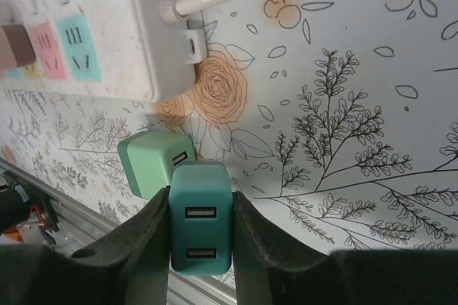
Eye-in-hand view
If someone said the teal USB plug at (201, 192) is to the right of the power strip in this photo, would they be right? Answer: yes
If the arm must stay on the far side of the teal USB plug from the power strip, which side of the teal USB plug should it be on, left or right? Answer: right
